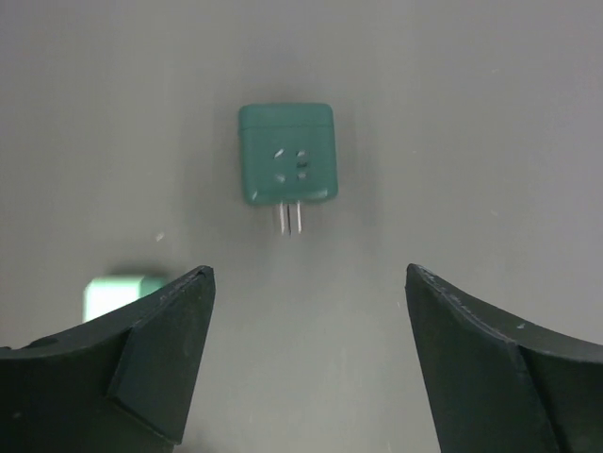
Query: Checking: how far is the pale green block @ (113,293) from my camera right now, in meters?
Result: Approximately 0.226 m.
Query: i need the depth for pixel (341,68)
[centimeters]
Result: Estimated at 27.2 cm.
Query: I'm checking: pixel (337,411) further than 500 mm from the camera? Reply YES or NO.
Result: NO.
